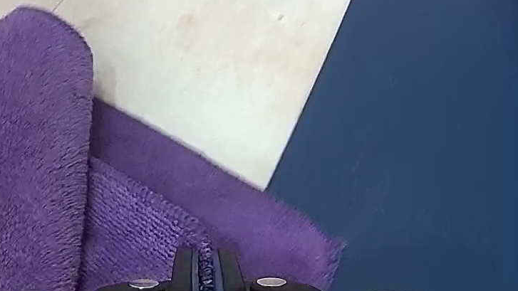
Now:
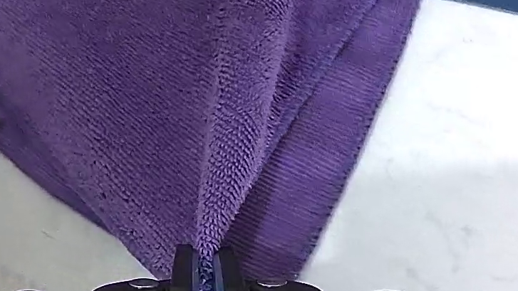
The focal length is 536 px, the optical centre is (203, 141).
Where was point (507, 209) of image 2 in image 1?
out of view
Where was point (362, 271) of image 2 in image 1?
out of view
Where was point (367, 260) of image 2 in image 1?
out of view
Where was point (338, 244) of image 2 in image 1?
out of view
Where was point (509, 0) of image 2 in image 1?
out of view
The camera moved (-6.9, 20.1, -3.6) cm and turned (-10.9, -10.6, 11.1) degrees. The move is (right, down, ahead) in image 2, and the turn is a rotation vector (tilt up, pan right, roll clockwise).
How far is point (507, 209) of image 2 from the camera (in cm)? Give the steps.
In image 1: out of view, so can't triangulate
Estimated depth ≈ 16.1 cm
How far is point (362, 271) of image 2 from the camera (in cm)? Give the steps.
In image 1: out of view, so can't triangulate
Estimated depth ≈ 17.0 cm
